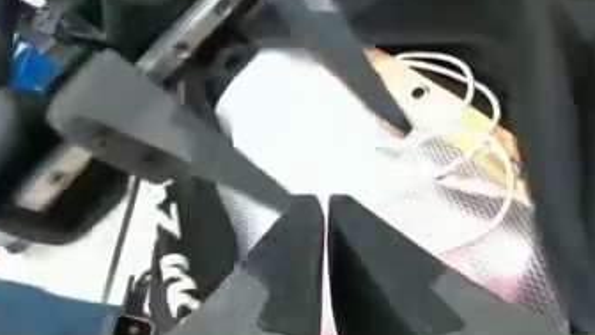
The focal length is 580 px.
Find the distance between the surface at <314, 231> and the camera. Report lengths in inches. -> 3.5 in
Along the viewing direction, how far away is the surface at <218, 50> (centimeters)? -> 20.6 cm
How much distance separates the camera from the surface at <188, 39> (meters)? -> 0.190 m
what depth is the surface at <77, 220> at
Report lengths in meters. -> 0.208 m
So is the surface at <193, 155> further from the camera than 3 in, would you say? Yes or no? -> yes
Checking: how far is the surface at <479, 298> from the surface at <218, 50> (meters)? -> 0.157 m
